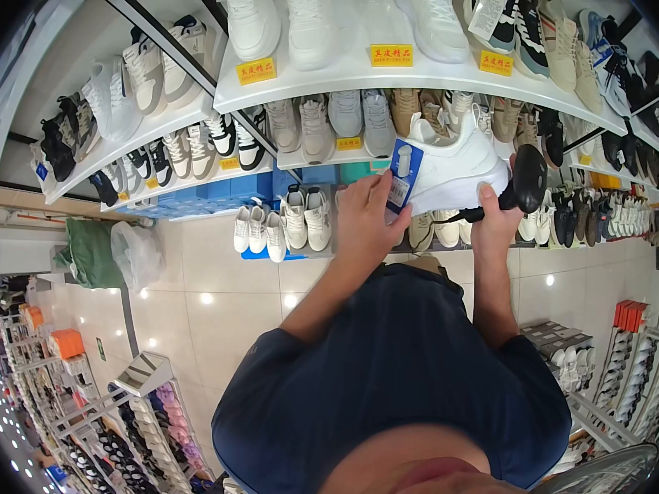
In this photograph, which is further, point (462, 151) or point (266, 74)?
point (266, 74)

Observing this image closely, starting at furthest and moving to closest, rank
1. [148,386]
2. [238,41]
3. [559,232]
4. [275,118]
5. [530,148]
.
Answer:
1. [148,386]
2. [559,232]
3. [275,118]
4. [238,41]
5. [530,148]

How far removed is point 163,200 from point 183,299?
0.88m

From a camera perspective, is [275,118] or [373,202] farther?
[275,118]

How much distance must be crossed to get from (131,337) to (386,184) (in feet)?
8.86

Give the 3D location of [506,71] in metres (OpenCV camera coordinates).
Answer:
(0.349, -0.355, 0.317)

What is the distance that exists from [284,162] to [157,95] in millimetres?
480

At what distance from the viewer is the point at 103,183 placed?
79.5 cm

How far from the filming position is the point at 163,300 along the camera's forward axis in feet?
5.65

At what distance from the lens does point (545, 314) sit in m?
1.35

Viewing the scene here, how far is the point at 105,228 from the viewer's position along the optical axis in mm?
1425

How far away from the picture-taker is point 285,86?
0.39 m

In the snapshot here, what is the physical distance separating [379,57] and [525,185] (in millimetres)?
313

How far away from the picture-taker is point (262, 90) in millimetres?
392

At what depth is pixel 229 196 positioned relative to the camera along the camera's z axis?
48.15 inches

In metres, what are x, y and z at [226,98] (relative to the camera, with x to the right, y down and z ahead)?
(-0.204, -0.292, 0.405)

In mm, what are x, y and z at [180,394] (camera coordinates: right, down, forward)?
(-1357, 1318, 1702)

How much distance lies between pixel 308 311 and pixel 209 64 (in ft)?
1.84

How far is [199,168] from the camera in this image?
0.79 m

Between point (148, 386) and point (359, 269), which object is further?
point (148, 386)

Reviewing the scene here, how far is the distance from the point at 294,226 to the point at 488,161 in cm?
84.0

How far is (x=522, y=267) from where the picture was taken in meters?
1.43

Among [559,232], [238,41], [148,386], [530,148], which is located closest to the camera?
[530,148]
